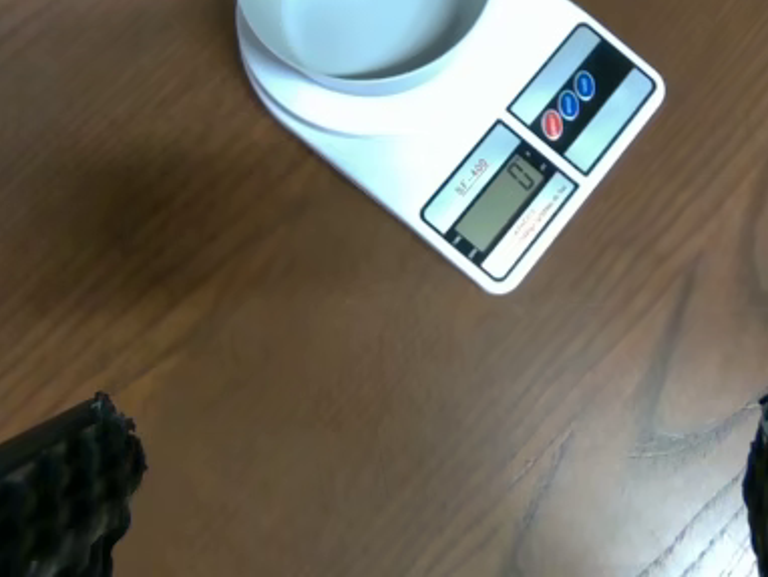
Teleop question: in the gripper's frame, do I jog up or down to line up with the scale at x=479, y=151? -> Down.
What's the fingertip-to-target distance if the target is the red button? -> 273 millimetres.
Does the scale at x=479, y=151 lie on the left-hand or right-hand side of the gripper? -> Right.
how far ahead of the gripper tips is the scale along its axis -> 251 millimetres.
